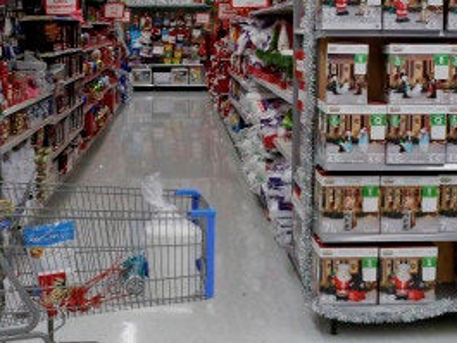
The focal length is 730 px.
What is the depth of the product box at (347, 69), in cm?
371.3
